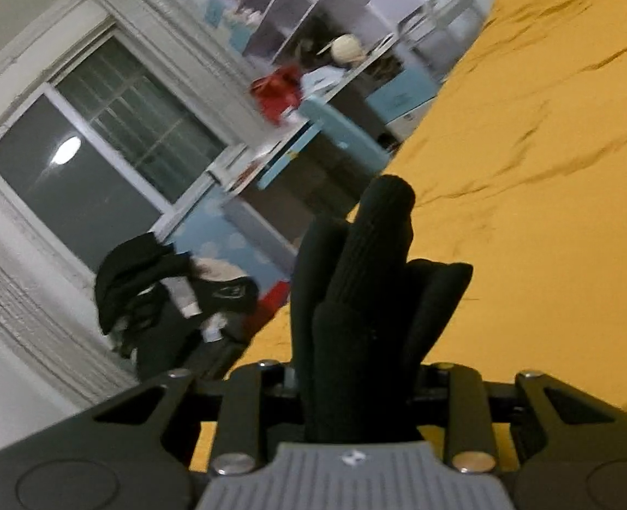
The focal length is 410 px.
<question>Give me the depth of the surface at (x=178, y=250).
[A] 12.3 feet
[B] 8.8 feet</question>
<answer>[B]</answer>
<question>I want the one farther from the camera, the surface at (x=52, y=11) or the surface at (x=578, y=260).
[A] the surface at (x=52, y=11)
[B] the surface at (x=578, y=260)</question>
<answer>[A]</answer>
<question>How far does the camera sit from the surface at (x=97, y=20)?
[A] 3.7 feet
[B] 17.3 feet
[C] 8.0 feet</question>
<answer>[C]</answer>
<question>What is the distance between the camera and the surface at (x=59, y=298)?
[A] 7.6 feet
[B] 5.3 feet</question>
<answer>[A]</answer>
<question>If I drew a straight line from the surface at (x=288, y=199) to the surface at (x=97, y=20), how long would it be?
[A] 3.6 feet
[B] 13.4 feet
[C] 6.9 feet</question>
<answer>[C]</answer>
